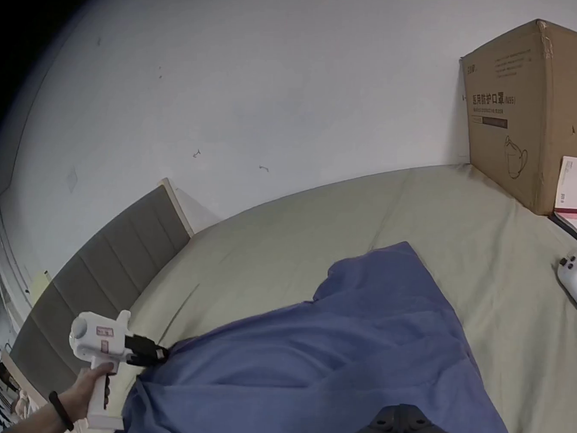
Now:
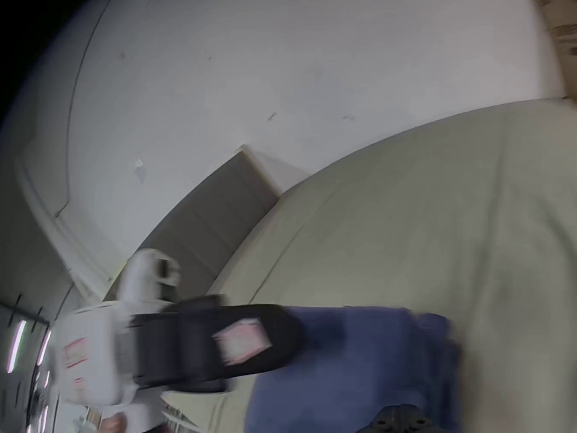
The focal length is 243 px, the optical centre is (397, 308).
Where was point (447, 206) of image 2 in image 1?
[316, 283]
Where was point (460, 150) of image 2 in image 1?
[346, 221]
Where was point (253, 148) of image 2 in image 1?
[173, 184]
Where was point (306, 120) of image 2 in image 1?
[226, 164]
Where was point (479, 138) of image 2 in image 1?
[368, 208]
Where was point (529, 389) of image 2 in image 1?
out of view
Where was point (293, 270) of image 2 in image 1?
[188, 328]
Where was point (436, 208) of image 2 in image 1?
[307, 284]
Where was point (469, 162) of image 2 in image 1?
[349, 236]
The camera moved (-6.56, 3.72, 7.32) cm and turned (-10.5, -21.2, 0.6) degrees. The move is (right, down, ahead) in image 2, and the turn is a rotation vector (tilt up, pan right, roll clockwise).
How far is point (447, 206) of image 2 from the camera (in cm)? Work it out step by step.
Same point in image 1: (316, 283)
Lens distortion: too large to triangulate
Estimated depth ≈ 35.8 cm
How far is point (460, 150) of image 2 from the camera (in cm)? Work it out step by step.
Same point in image 1: (346, 221)
Lens distortion: too large to triangulate
Estimated depth ≈ 49.0 cm
